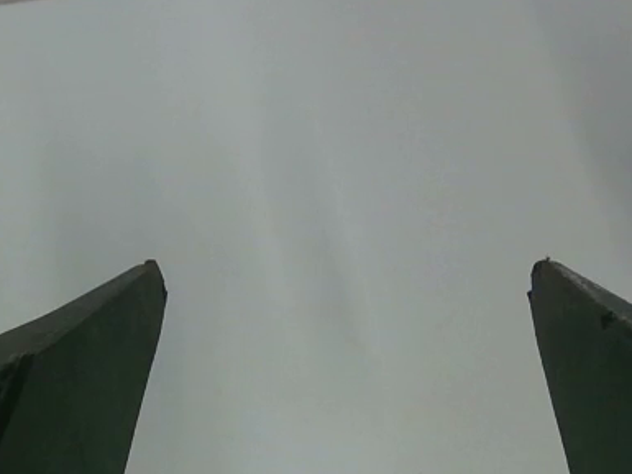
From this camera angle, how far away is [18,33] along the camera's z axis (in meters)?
0.402

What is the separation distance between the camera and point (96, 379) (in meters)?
0.116

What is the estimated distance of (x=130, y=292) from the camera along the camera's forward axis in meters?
0.132

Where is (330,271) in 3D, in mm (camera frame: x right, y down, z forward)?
(9, 20, 374)

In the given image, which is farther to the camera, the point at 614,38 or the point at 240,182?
the point at 614,38

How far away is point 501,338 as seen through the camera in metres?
0.369

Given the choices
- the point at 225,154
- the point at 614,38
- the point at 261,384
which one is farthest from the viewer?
the point at 614,38

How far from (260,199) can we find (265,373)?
0.100 m

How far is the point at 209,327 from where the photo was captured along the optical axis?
1.186ft

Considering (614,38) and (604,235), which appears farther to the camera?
(614,38)

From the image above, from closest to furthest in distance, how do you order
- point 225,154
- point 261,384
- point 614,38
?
point 261,384, point 225,154, point 614,38

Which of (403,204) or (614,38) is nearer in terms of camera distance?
(403,204)

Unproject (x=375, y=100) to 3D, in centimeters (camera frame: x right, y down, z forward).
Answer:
(3.8, -8.7, 40.6)

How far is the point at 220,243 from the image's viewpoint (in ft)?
1.229

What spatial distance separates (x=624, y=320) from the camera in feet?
0.344

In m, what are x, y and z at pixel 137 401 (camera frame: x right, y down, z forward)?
(-0.037, 0.034, 0.137)

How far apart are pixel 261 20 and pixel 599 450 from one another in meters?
0.366

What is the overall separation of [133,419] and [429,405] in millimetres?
249

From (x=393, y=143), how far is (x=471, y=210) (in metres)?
0.064

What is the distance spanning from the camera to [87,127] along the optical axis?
0.389 metres

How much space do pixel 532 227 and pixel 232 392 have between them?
203 millimetres

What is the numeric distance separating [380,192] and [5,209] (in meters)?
0.216

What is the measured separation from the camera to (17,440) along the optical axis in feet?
0.296
